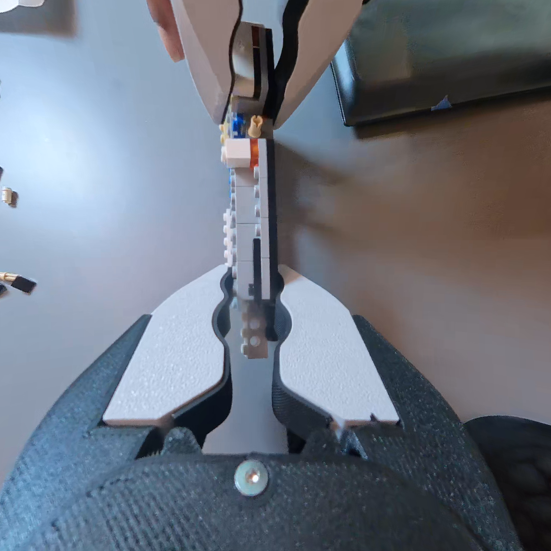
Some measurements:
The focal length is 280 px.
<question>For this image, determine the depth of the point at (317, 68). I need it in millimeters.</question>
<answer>124 mm</answer>
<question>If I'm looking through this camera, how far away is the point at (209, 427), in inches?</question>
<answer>2.8 in</answer>
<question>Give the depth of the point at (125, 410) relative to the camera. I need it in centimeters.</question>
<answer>6.0 cm</answer>
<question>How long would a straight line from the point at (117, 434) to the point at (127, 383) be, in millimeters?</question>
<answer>13 mm</answer>
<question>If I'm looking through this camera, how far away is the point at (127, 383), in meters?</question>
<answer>0.067 m</answer>
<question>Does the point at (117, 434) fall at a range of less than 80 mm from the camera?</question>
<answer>yes</answer>
